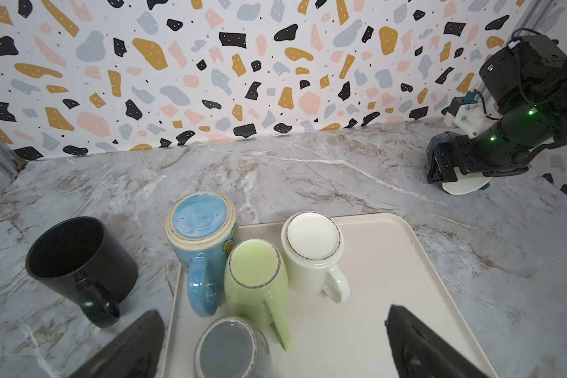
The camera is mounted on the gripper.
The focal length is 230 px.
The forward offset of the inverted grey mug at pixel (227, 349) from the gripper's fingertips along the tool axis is 5.6 centimetres.
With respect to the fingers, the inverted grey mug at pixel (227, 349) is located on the left.
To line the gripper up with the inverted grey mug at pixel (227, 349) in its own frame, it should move 4.2 centimetres left and 11.6 centimetres down.
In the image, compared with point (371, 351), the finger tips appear higher.
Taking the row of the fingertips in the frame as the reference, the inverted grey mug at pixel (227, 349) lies below it.
